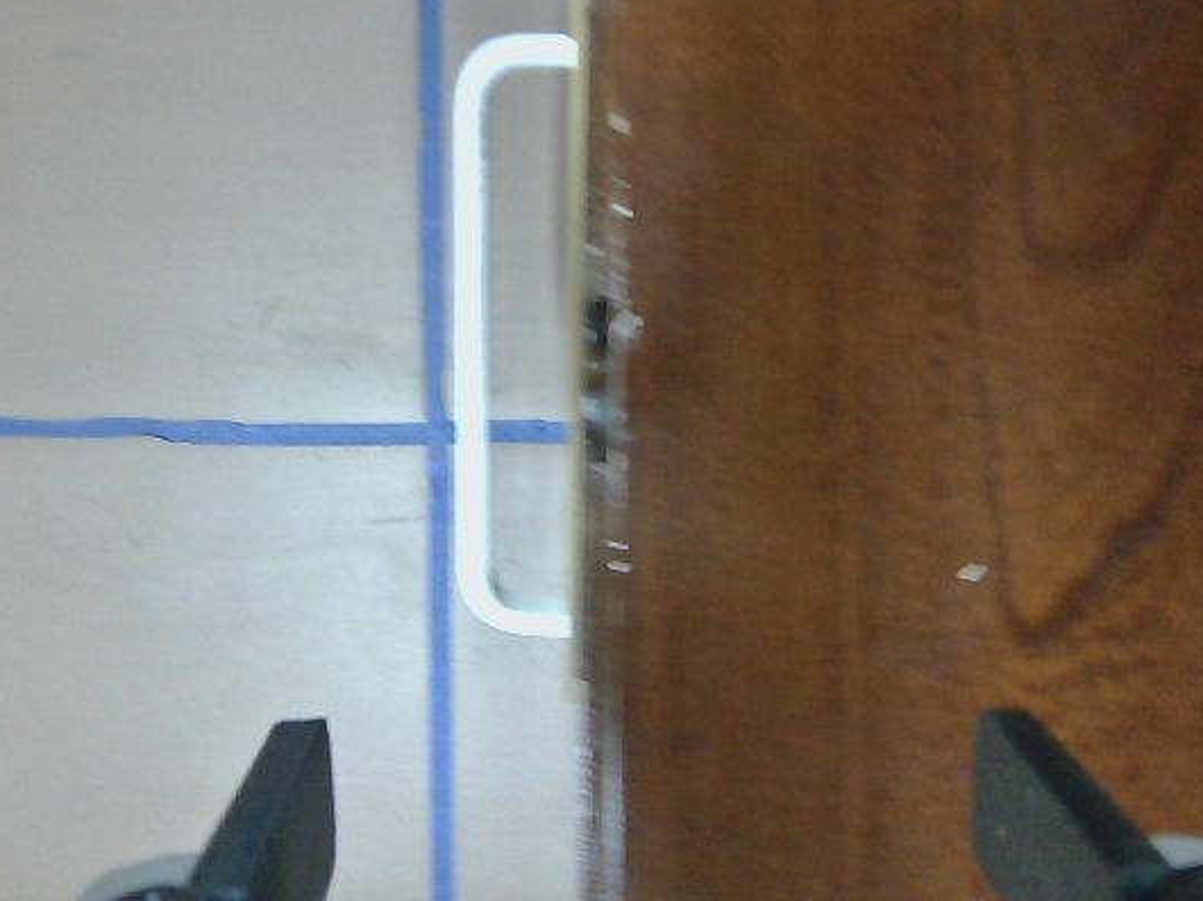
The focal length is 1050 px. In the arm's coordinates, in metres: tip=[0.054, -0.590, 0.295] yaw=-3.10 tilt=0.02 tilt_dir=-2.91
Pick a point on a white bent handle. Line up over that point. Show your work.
White bent handle: at (500, 55)
Where the gripper would land: (612, 565)
Error right in the image ≈ -0.032 m
Error up in the image ≈ 0.152 m
Image right, in the arm's axes = (cos(yaw), sin(yaw)) = (cos(-3.10), sin(-3.10)) = (-0.999, -0.042)
Image up, in the arm's axes = (-sin(yaw), cos(yaw)) = (0.042, -0.999)
Move = error right × image right + error up × image up = -0.032 × (-0.999, -0.042) + 0.152 × (0.042, -0.999) = (0.038, -0.151) m
Target = tip + move = (0.054, -0.590) + (0.038, -0.151) = (0.092, -0.741) m
Distance to move = √(0.038² + (-0.151)²) = 0.156 m
Lined up before moving (within 0.02 m)? 0.156 ≥ 0.02, so no
